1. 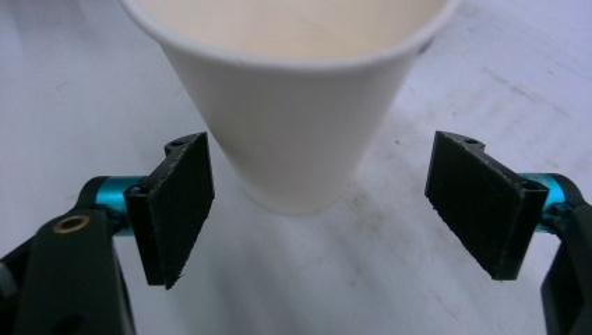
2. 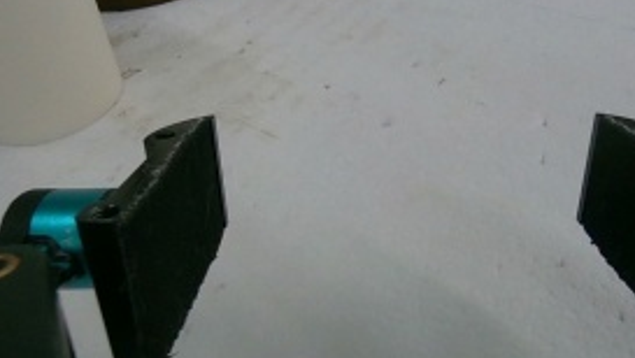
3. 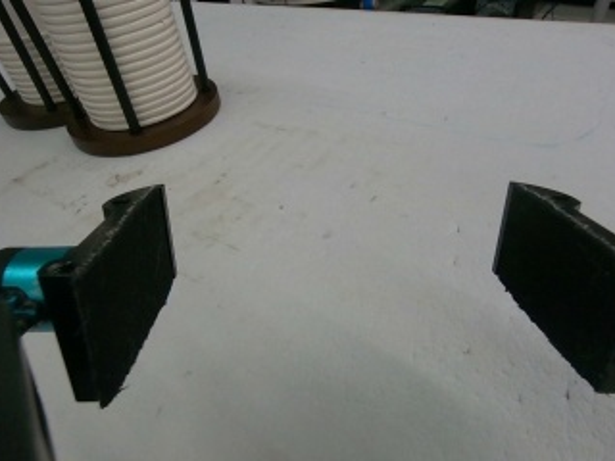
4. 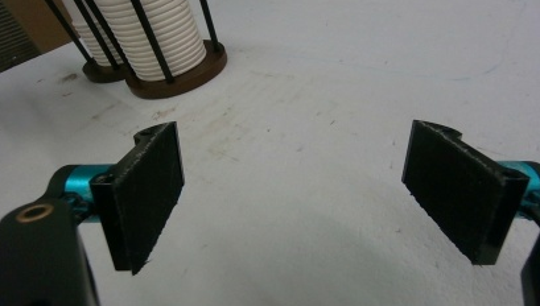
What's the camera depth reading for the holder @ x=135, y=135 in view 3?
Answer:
25.8 cm
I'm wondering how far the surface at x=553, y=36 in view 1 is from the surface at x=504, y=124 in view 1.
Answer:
8.9 cm
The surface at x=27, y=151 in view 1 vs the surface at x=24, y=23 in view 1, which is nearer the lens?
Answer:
the surface at x=27, y=151 in view 1
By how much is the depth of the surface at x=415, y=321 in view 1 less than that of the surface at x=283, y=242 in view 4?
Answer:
2.8 cm
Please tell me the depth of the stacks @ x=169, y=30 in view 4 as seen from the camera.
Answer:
25.0 cm
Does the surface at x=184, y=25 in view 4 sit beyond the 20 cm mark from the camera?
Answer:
yes
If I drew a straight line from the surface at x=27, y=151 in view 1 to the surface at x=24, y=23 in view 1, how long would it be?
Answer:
11.2 cm
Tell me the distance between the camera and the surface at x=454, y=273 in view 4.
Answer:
11.0 cm
